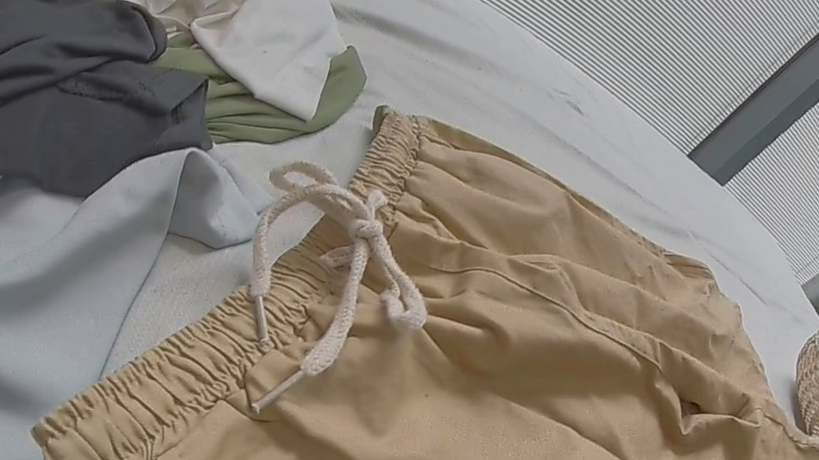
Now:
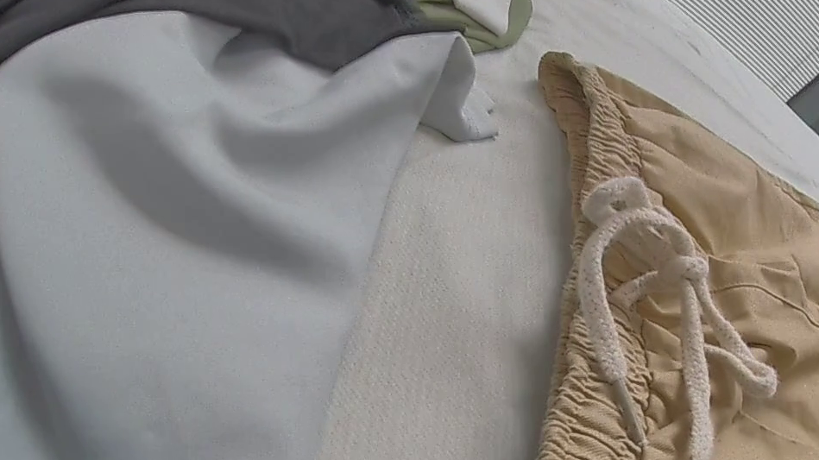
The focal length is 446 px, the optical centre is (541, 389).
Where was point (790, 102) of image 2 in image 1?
[692, 152]
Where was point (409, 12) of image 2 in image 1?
[181, 119]
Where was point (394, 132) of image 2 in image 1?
[134, 255]
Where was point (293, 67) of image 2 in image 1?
[49, 203]
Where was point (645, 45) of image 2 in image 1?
[505, 108]
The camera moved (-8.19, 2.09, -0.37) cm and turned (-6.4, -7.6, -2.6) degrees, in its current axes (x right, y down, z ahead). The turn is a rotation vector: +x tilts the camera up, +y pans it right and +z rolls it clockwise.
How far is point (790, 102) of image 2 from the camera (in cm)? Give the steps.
In image 1: (692, 152)
Lens distortion: too large to triangulate
Depth ≈ 115.2 cm
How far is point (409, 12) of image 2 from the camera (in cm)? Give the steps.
In image 1: (181, 119)
Lens distortion: too large to triangulate
Depth ≈ 15.7 cm
